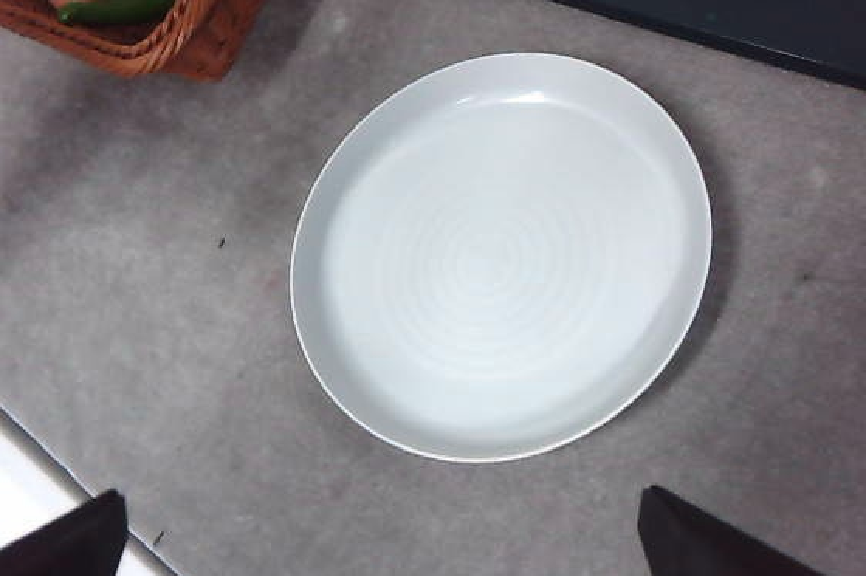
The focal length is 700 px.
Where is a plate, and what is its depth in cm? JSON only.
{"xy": [502, 253], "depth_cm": 31.5}
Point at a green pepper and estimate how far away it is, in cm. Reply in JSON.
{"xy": [147, 3], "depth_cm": 39.7}
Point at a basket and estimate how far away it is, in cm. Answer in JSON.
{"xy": [195, 42], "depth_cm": 37.7}
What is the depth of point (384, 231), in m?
0.341
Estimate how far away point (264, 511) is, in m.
0.338
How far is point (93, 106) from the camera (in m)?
0.454
